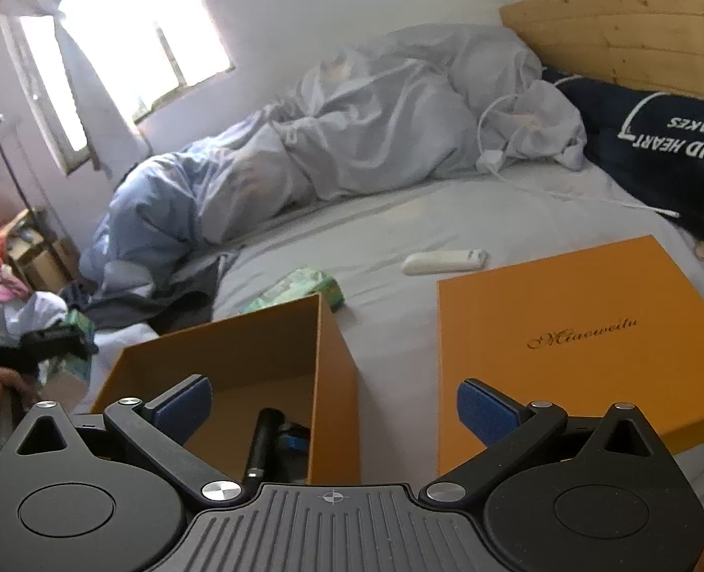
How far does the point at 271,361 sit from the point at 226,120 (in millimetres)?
1139

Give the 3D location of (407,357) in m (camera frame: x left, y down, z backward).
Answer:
(-0.061, 0.078, -0.413)

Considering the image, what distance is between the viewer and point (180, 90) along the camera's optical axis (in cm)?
122.4

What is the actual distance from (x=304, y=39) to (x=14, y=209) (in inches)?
58.81

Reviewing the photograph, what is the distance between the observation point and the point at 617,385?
0.766 ft

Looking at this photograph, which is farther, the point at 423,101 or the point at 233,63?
the point at 233,63

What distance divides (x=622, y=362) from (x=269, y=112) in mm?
1188

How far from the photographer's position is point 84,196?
1.297 m

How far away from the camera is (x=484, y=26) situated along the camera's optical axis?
987 millimetres

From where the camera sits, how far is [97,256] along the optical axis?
3.483 feet

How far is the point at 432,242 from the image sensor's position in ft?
1.975

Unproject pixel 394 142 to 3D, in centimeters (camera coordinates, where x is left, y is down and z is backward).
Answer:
(-9.8, -32.4, -81.9)

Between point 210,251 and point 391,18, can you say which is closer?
point 210,251

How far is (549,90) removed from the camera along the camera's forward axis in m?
0.720

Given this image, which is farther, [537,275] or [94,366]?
[94,366]

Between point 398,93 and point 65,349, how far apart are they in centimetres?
85.8

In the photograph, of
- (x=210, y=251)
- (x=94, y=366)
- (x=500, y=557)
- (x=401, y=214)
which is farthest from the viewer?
(x=210, y=251)

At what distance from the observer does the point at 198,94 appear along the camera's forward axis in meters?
1.197

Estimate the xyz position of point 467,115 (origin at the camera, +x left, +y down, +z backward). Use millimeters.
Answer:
(-266, -386, -782)

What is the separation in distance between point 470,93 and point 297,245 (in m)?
0.580

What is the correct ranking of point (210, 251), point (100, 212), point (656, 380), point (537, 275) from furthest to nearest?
point (100, 212) → point (210, 251) → point (537, 275) → point (656, 380)

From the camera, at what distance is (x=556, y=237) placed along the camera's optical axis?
48.7cm

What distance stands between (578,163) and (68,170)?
179.3 centimetres
